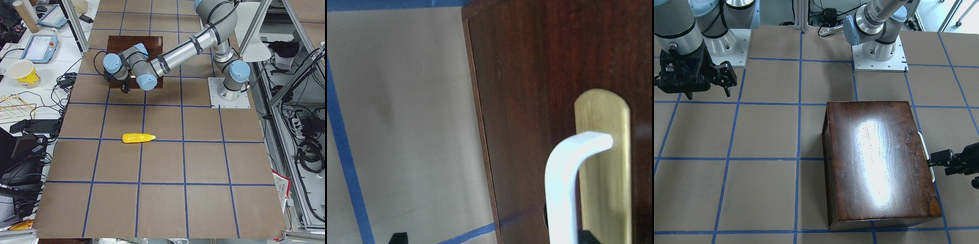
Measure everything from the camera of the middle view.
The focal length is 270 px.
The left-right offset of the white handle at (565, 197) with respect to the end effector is 3.3 centimetres right.
